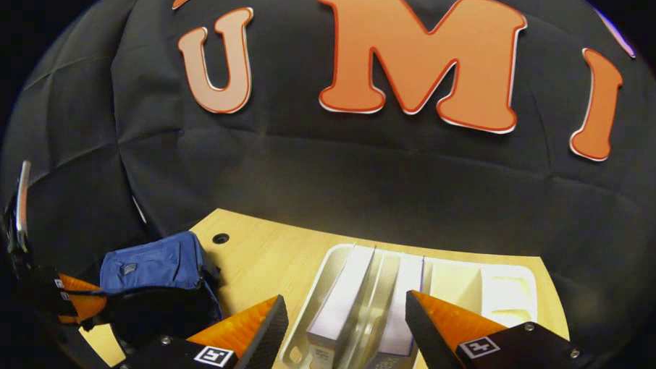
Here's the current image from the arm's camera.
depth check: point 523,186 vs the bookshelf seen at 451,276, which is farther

Point 523,186.

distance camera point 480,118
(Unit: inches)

Approx. 13 inches.

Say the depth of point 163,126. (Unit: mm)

Approx. 529 millimetres.

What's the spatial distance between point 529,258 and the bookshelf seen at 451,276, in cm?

Approx. 42 centimetres.

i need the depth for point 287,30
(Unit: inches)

Approx. 14 inches.

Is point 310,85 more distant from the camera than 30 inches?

Nope.

